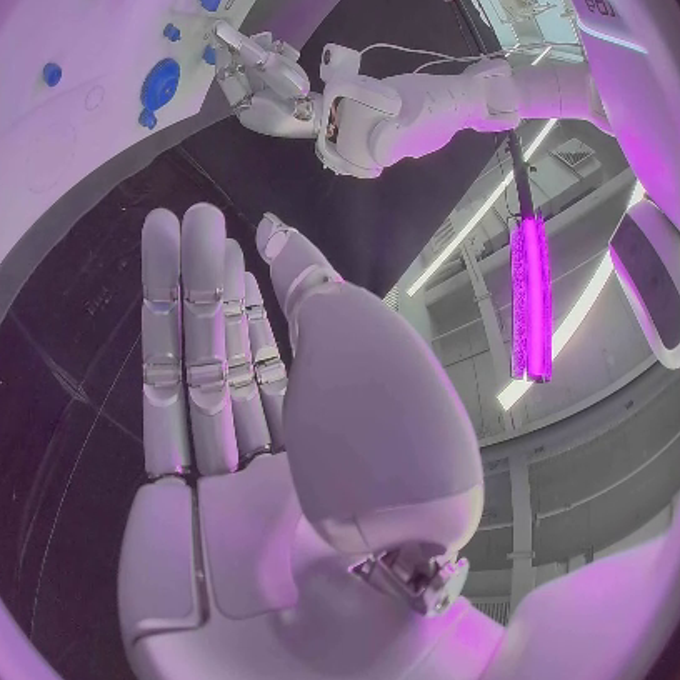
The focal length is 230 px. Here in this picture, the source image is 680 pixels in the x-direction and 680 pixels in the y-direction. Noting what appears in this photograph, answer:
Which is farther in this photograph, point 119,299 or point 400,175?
point 400,175

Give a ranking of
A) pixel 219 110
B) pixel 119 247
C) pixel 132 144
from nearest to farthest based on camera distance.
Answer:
pixel 132 144 → pixel 219 110 → pixel 119 247

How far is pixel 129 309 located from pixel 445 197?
1.501 m

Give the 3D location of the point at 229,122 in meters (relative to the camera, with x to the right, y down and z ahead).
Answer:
(-0.442, -0.719, 0.675)

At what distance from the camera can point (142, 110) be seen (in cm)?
14.9

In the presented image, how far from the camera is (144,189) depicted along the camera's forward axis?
528 mm

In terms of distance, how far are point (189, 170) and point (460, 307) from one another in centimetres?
291.4

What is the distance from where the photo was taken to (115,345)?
47.5 centimetres

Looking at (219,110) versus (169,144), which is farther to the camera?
(219,110)

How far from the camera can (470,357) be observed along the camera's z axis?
2.397 meters

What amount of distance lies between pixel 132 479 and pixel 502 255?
3.266 metres

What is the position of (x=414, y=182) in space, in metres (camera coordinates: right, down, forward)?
(0.396, -0.634, 1.013)

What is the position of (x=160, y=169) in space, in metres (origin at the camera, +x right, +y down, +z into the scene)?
(-0.674, -0.517, 0.576)

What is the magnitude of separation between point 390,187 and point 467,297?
6.826 ft

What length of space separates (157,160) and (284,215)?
1.908 ft

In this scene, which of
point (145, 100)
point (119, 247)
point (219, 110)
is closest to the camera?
point (145, 100)

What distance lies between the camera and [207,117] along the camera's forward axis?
0.320m

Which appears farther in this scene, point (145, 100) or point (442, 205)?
point (442, 205)

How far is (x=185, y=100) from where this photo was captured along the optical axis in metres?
0.219

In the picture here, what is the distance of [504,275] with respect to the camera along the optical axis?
2.132 metres

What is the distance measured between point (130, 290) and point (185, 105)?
54.3 centimetres

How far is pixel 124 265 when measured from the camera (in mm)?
488

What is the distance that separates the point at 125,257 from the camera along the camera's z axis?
490mm
